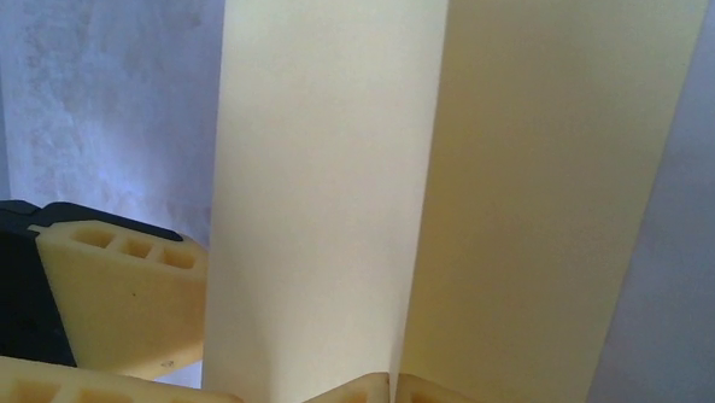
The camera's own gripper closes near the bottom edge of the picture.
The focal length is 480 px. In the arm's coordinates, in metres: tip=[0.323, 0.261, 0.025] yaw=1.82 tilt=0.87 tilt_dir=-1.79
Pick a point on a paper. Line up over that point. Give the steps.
Paper: at (569, 48)
Going straight down, the gripper lands at: (434, 378)
Offset right in the image ≈ 0.029 m
Offset up in the image ≈ 0.064 m
Image right, in the arm's axes = (cos(yaw), sin(yaw)) = (cos(1.82), sin(1.82)) = (-0.247, 0.969)
Image up, in the arm's axes = (-sin(yaw), cos(yaw)) = (-0.969, -0.247)
Move = offset right × image right + offset up × image up = 0.029 × (-0.247, 0.969) + 0.064 × (-0.969, -0.247) = (-0.069, 0.012) m
New position = tip + move = (0.323, 0.261) + (-0.069, 0.012) = (0.254, 0.273) m
Length of the move = √((-0.069)² + 0.012²) = 0.070 m
Already lined up (within 0.02 m)? 0.070 ≥ 0.02, so no
